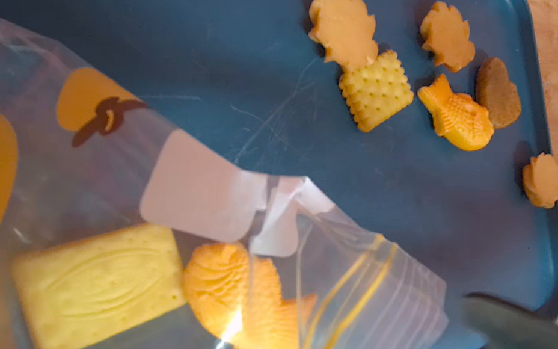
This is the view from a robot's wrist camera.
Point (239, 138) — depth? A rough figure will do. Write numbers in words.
Eight inches
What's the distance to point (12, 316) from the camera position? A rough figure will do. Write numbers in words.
Six inches
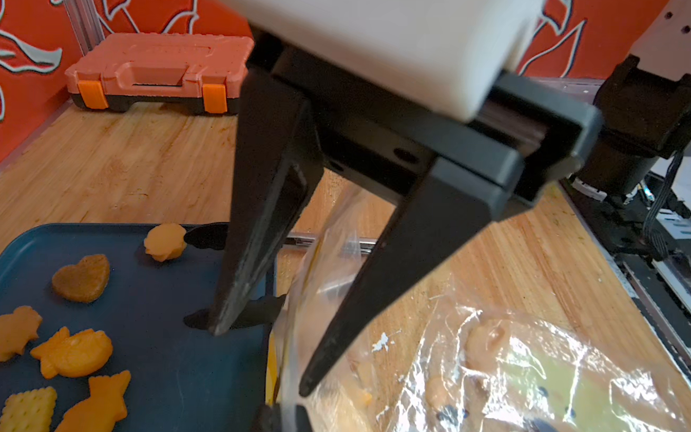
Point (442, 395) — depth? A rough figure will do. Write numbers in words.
Eleven inches
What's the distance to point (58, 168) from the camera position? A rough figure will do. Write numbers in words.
Sixteen inches
